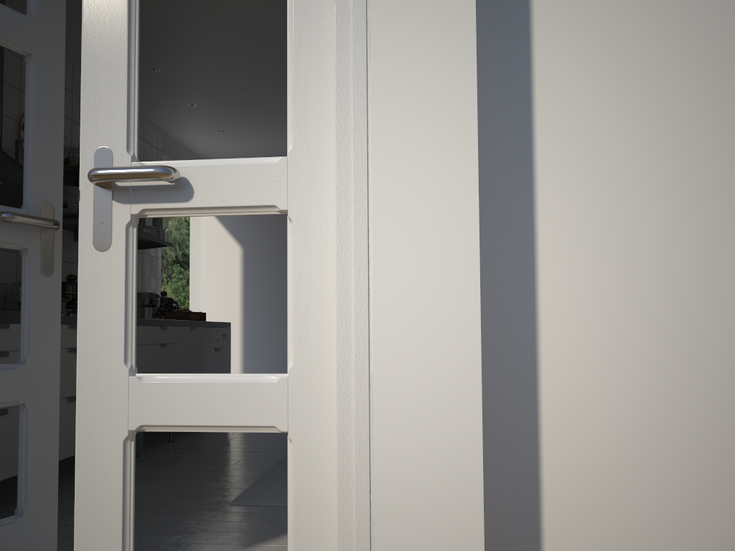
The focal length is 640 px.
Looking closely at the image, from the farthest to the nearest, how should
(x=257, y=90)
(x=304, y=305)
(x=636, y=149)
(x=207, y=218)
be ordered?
(x=207, y=218)
(x=257, y=90)
(x=636, y=149)
(x=304, y=305)

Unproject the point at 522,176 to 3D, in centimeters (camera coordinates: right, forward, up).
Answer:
(34, 138, 27)

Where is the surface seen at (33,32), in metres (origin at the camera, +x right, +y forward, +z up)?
(-0.97, 1.85, 0.78)

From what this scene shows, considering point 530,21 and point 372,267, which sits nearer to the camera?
point 372,267

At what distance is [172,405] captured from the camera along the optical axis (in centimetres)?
128

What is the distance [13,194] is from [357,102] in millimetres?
2720

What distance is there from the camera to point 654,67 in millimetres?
1363

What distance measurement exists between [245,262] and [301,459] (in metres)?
5.53

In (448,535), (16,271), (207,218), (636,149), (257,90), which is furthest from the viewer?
(207,218)

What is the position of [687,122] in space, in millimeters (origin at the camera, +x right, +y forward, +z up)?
(681, 1351, 378)

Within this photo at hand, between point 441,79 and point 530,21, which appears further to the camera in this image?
point 530,21

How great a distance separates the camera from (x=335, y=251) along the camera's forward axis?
1.26 meters

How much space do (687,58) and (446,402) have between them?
0.91 m

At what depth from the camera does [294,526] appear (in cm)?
124

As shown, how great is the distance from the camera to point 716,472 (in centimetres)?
131

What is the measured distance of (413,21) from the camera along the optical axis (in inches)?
47.6

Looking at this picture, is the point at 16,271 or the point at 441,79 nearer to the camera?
the point at 441,79

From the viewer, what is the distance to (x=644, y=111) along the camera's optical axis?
1.36 metres

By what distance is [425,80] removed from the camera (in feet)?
3.94

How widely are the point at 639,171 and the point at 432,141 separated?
1.60ft

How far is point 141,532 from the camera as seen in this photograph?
239 cm

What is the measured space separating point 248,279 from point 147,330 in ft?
8.84

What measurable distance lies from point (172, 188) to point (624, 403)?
104cm
